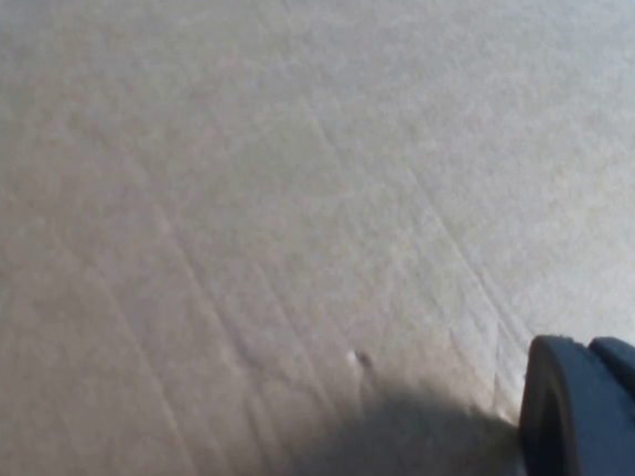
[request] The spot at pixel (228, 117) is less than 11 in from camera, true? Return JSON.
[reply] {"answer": true}
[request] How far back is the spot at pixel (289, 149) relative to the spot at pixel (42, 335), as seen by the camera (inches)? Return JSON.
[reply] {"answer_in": 1.4}
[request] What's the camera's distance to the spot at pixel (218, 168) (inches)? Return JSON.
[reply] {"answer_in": 5.2}
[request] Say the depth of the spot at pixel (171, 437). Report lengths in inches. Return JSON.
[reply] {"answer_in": 4.1}
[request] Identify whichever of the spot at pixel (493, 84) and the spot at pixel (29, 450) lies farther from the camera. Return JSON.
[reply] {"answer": "spot at pixel (493, 84)"}
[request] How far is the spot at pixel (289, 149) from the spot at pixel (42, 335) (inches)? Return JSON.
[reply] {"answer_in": 2.4}
